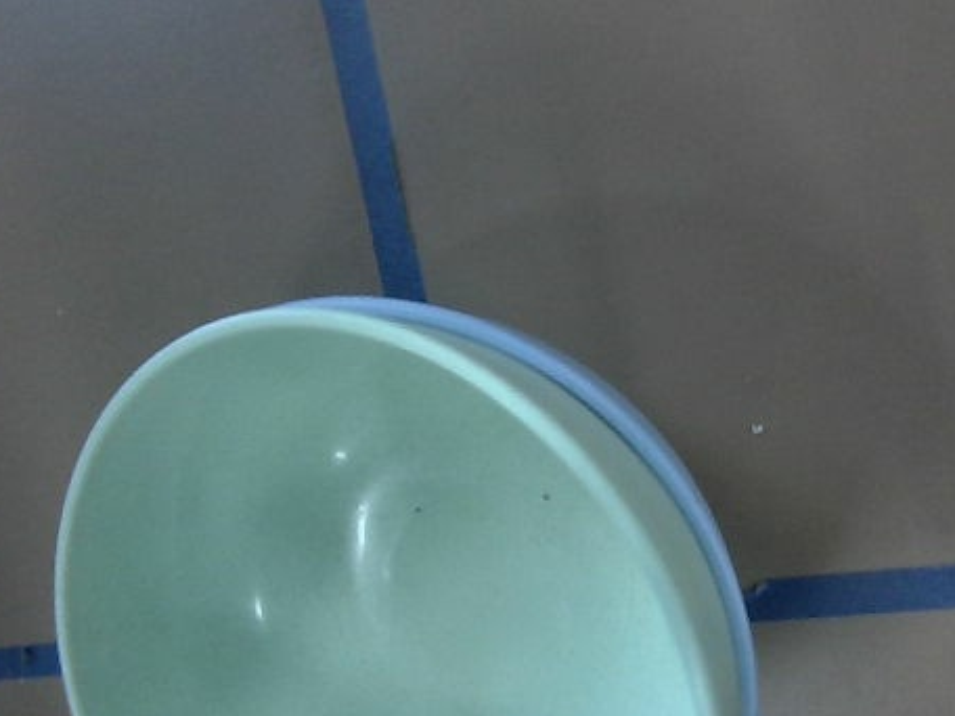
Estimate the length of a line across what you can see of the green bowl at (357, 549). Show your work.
Actual span ≈ 12.3 cm
Edge pixels: (58, 613), (728, 628)
Apparent span = √((728 − 58)² + (628 − 613)²) = 670 px
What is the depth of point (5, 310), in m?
0.256
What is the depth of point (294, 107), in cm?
22.2
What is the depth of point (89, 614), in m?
0.185
